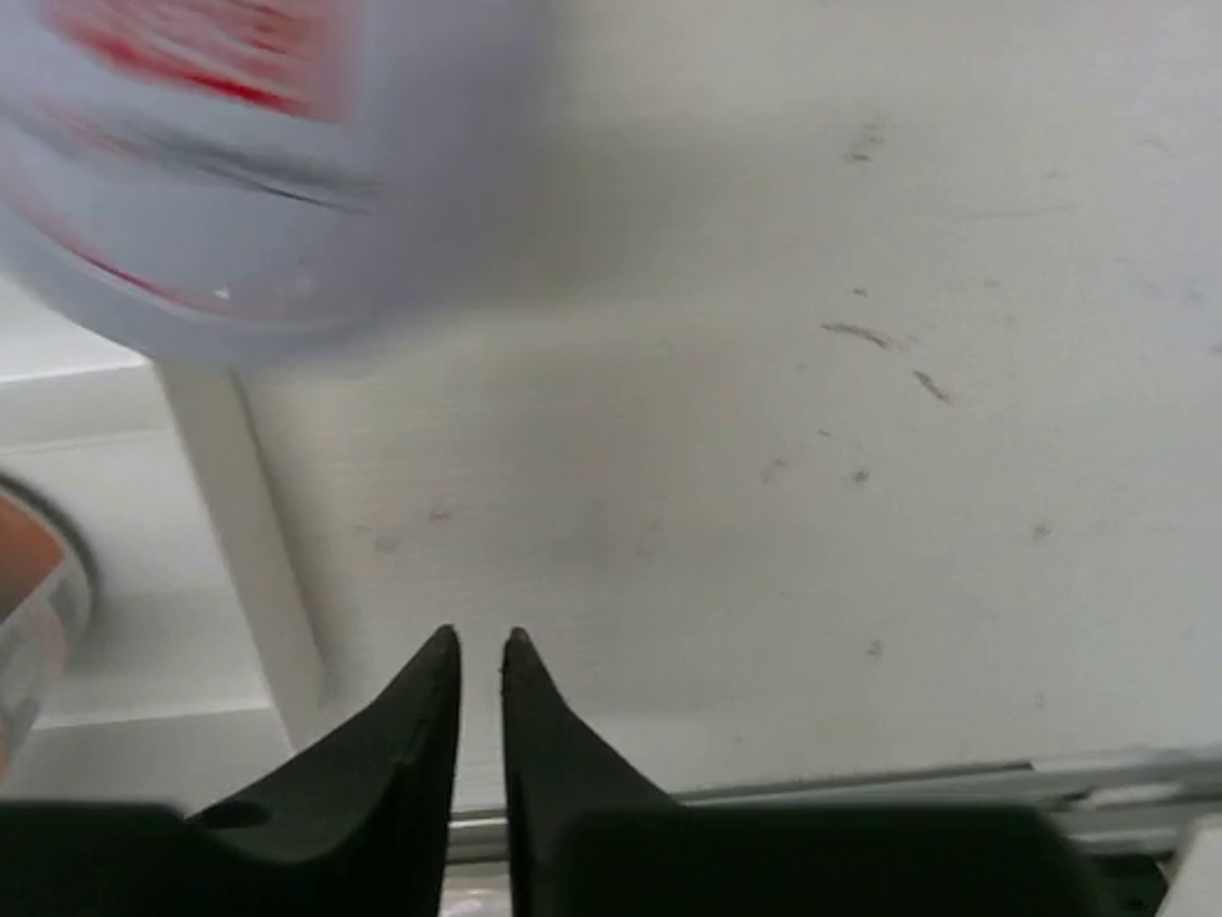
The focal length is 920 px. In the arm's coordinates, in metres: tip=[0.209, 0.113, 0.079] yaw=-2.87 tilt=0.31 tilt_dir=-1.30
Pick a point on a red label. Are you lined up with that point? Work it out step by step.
Red label: pixel (252, 38)
Spot straight below the gripper: (493, 449)
Gap right in the image ≈ -0.042 m
Gap up in the image ≈ 0.083 m
Image right, in the arm's axes = (cos(yaw), sin(yaw)) = (cos(-2.87), sin(-2.87)) = (-0.963, -0.268)
Image up, in the arm's axes = (-sin(yaw), cos(yaw)) = (0.268, -0.963)
Move = gap right × image right + gap up × image up = -0.042 × (-0.963, -0.268) + 0.083 × (0.268, -0.963) = (0.063, -0.069) m
New position = tip + move = (0.209, 0.113) + (0.063, -0.069) = (0.272, 0.044) m
Distance to move = √(0.063² + (-0.069)²) = 0.093 m
Lined up (within 0.02 m)? 0.093 ≥ 0.02, so no
